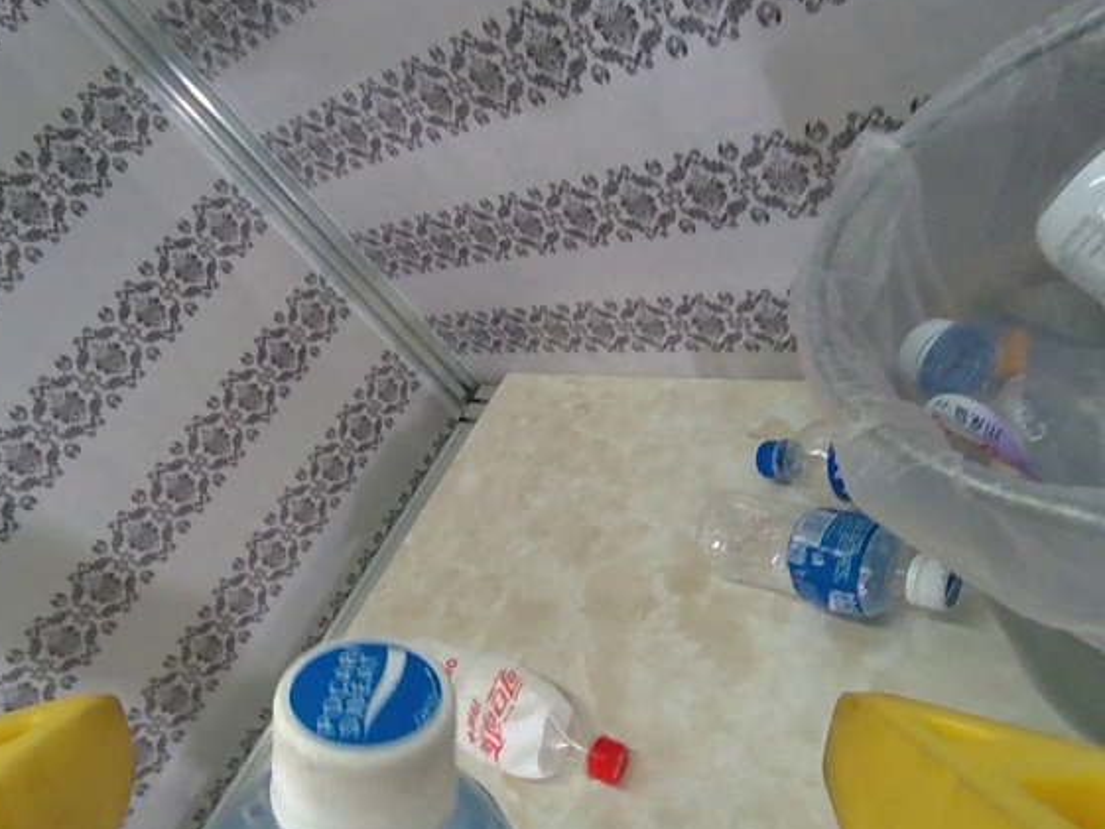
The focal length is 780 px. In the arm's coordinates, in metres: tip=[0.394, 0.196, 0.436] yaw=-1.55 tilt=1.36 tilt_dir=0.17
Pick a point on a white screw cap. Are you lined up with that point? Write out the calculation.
White screw cap: at (367, 715)
Spot straight below the gripper: below the picture
Error right in the picture: about -0.029 m
Error up in the picture: about 0.017 m
Picture right, in the arm's axes = (cos(yaw), sin(yaw)) = (cos(-1.55), sin(-1.55)) = (0.021, -1.000)
Picture up, in the arm's axes = (-sin(yaw), cos(yaw)) = (1.000, 0.021)
Move = error right * picture right + error up * picture up = -0.029 * (0.021, -1.000) + 0.017 * (1.000, 0.021) = (0.016, 0.029) m
Target = tip + move = (0.394, 0.196) + (0.016, 0.029) = (0.410, 0.225) m
Length of the move = sqrt(0.016^2 + 0.029^2) = 0.033 m
Lined up (within 0.02 m)? 0.033 >= 0.02, so no
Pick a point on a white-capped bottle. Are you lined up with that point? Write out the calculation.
White-capped bottle: at (840, 556)
Spot straight below the gripper: below the picture
Error right in the picture: about 0.026 m
Error up in the picture: about 0.265 m
Picture right, in the arm's axes = (cos(yaw), sin(yaw)) = (cos(-1.55), sin(-1.55)) = (0.021, -1.000)
Picture up, in the arm's axes = (-sin(yaw), cos(yaw)) = (1.000, 0.021)
Move = error right * picture right + error up * picture up = 0.026 * (0.021, -1.000) + 0.265 * (1.000, 0.021) = (0.266, -0.020) m
Target = tip + move = (0.394, 0.196) + (0.266, -0.020) = (0.660, 0.176) m
Length of the move = sqrt(0.266^2 + (-0.020)^2) = 0.267 m
Lined up (within 0.02 m)? 0.267 >= 0.02, so no
